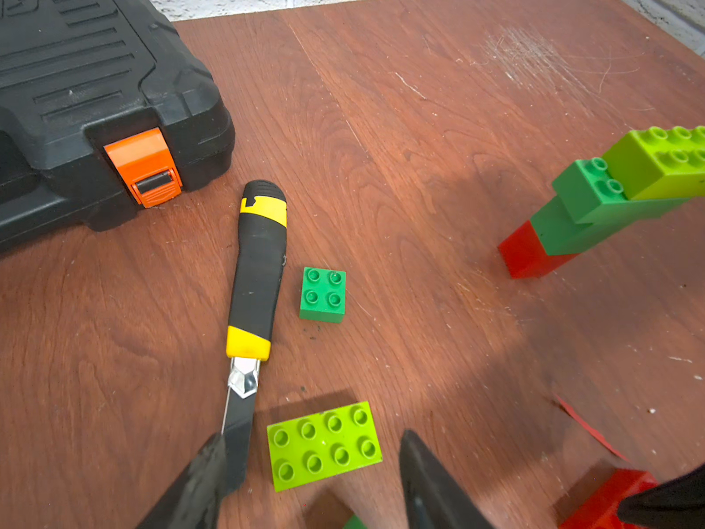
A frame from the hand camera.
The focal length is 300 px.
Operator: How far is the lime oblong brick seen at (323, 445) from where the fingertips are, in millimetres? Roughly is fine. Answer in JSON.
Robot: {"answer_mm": 86}
